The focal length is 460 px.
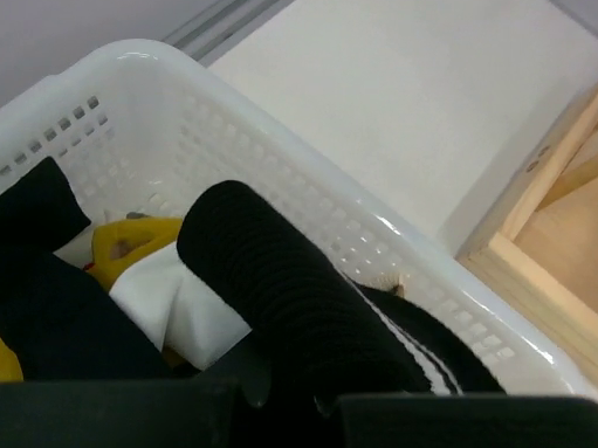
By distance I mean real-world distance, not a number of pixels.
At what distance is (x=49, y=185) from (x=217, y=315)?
11.5cm

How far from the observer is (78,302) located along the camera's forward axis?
9.32 inches

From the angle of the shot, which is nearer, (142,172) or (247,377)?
(247,377)

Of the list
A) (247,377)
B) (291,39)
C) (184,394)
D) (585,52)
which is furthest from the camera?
(585,52)

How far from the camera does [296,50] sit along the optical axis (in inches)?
16.71

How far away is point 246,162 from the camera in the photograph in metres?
0.287

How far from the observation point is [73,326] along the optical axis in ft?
0.780

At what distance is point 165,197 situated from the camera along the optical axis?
34.1cm

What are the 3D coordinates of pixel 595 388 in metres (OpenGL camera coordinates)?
(0.235, -0.131, -0.357)

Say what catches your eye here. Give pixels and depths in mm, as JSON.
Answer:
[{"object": "ribbed black sock", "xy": [286, 303], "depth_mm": 95}, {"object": "white basket", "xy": [261, 116], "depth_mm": 268}]

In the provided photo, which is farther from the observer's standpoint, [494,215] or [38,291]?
[494,215]

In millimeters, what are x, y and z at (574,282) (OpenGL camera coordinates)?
(232, -50, -384)

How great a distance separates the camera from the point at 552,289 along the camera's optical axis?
32.4 cm

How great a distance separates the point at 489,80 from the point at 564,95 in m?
0.083

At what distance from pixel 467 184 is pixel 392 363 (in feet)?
1.158

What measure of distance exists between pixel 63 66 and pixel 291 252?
0.347 metres

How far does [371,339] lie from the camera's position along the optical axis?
0.088m

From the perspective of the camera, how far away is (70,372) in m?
0.238
